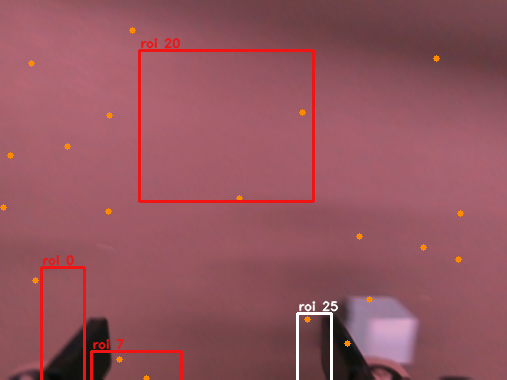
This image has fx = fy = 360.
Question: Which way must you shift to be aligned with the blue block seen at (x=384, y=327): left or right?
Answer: right

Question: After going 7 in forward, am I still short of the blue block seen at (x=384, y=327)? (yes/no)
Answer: yes

